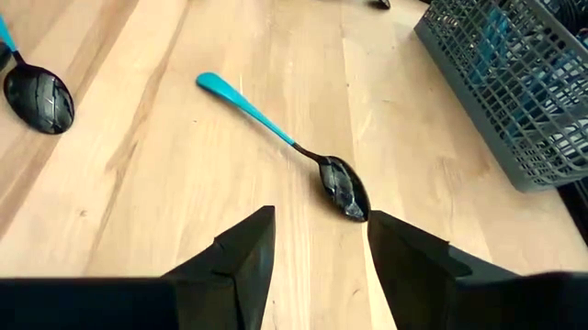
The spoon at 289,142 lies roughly one hundred fifty-four millimetres from the fingertips.
